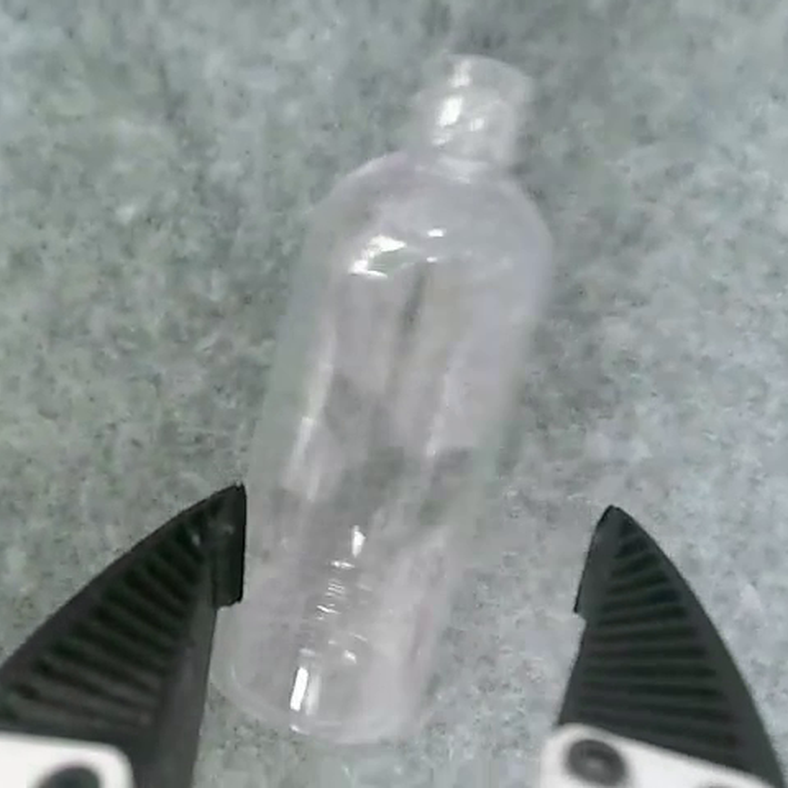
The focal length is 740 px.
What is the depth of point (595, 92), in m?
0.151
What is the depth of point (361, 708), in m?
0.162
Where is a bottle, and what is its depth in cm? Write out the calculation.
Location: (422, 279)
Opposite edges: (292, 729), (485, 60)
Size in pixels = sqrt((485 - 292)**2 + (729 - 60)**2) = 696 px
Physical size ~ 14.4 cm
Depth = focal length * physical size / size in pixels = 740 * 14.4 / 696 = 15.3 cm
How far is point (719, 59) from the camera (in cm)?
15.4
